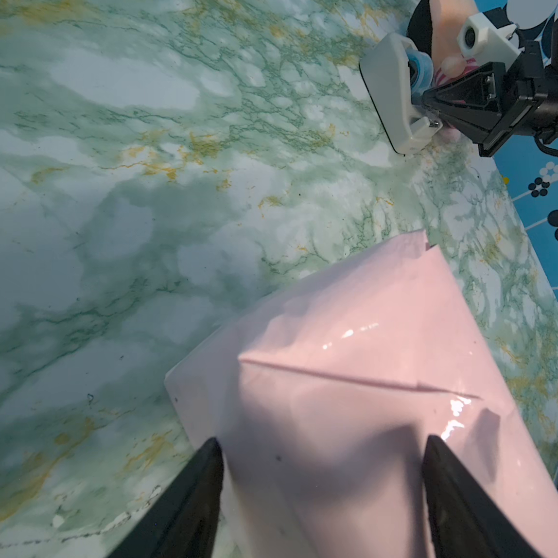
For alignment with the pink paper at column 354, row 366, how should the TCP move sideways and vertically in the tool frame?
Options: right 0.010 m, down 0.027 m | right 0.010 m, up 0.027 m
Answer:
right 0.010 m, up 0.027 m
